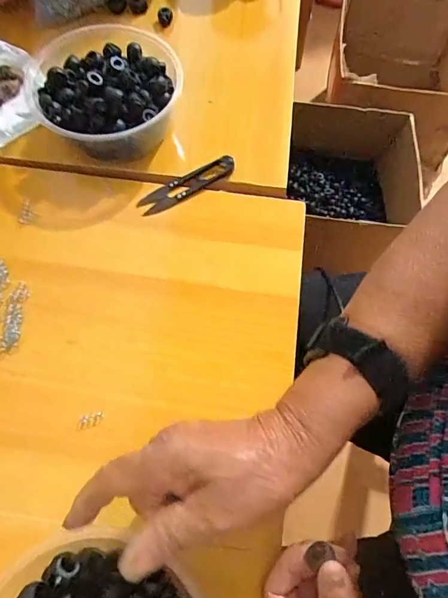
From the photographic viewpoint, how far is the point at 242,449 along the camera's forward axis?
0.764 ft

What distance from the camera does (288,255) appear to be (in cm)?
38.6

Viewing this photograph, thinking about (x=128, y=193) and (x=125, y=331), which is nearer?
(x=125, y=331)

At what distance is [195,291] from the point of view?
0.371 metres

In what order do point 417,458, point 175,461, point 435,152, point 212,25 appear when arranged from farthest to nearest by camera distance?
1. point 435,152
2. point 212,25
3. point 417,458
4. point 175,461

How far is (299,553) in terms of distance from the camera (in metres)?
0.267

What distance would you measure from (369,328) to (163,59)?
0.335 meters

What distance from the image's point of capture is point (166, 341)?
35.4 centimetres

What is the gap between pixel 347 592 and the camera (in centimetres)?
24.6

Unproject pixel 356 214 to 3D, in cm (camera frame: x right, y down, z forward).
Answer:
(26.4, -17.0, 84.9)

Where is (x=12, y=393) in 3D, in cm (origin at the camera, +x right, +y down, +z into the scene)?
(-16.6, 7.4, 33.4)

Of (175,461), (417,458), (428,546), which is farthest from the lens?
(417,458)

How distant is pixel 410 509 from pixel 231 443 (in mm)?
148

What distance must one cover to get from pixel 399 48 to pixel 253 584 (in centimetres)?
118.8

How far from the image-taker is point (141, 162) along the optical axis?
1.359 feet

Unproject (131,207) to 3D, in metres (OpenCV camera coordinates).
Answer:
(-0.087, -0.086, 0.398)

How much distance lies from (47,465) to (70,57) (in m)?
0.372

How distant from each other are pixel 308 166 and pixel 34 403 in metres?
0.715

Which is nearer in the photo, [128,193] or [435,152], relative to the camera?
[128,193]

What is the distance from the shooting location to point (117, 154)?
1.354ft

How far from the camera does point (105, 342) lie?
0.352m

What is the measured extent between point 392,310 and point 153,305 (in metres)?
0.195
